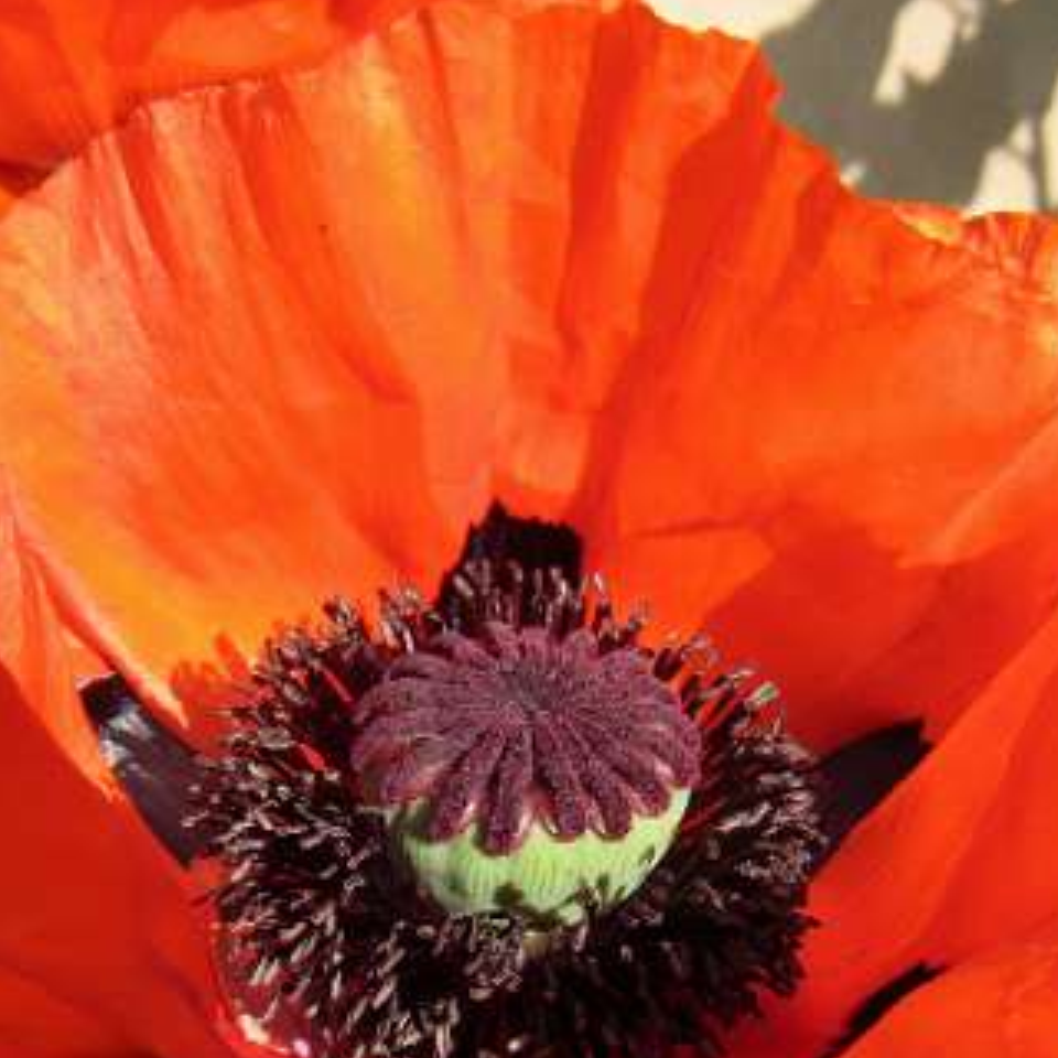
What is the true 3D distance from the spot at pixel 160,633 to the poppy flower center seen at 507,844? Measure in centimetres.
4.7 cm

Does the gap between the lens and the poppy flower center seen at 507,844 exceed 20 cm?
yes

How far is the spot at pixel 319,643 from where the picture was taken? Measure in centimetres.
31.0 cm

